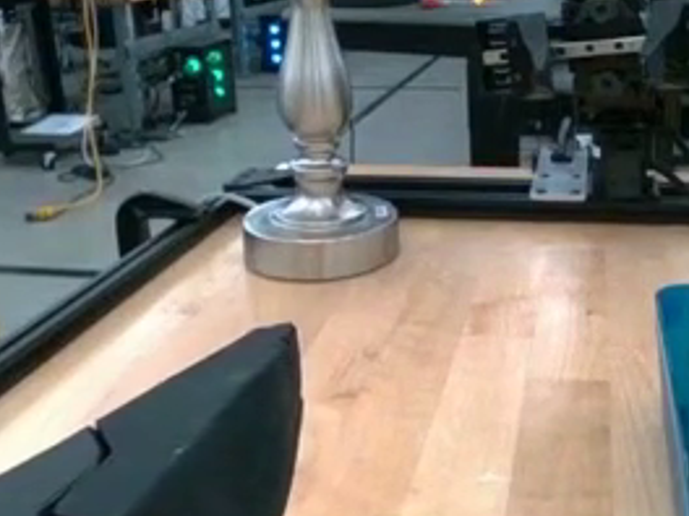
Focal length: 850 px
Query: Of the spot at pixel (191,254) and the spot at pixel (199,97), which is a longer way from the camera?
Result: The spot at pixel (199,97)
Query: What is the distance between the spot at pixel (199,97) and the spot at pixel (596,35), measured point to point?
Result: Approximately 4.293 meters
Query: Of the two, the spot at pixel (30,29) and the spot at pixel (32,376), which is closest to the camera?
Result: The spot at pixel (32,376)
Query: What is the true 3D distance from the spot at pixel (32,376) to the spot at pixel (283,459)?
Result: Approximately 0.472 meters
